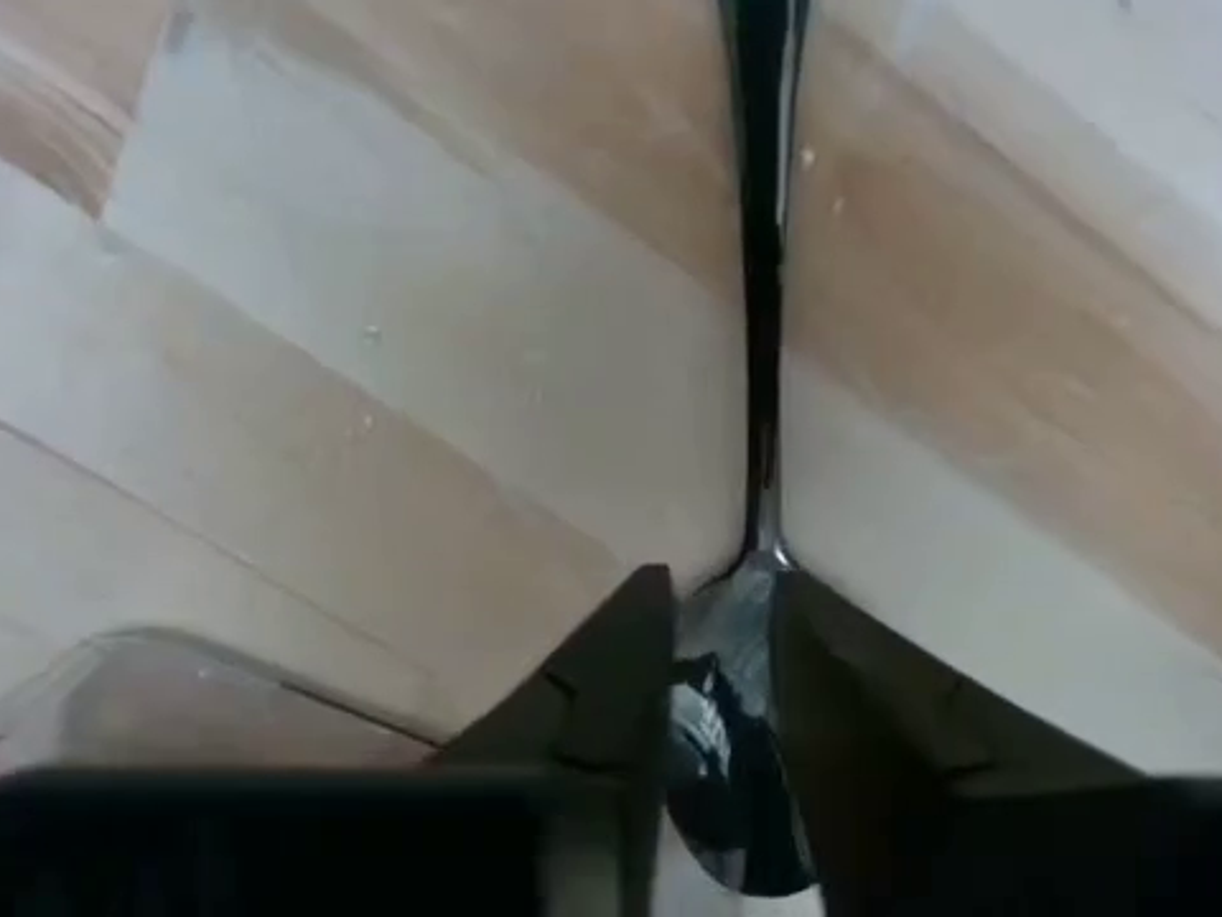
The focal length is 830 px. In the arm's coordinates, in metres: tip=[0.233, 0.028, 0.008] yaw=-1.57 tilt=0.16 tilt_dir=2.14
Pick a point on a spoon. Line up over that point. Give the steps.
Spoon: at (754, 304)
Where the gripper would land: (737, 516)
Offset right in the image: about 0.000 m
Offset up in the image: about 0.035 m
Image right, in the arm's axes = (cos(yaw), sin(yaw)) = (cos(-1.57), sin(-1.57)) = (0.001, -1.000)
Image up, in the arm's axes = (-sin(yaw), cos(yaw)) = (1.000, 0.001)
Move = offset right * image right + offset up * image up = 0.000 * (0.001, -1.000) + 0.035 * (1.000, 0.001) = (0.035, 0.000) m
Goal = tip + move = (0.233, 0.028) + (0.035, 0.000) = (0.268, 0.028) m
Length of the move = sqrt(0.035^2 + 0.000^2) = 0.035 m
Lined up before the move (within 0.02 m)? 0.035 >= 0.02, so no
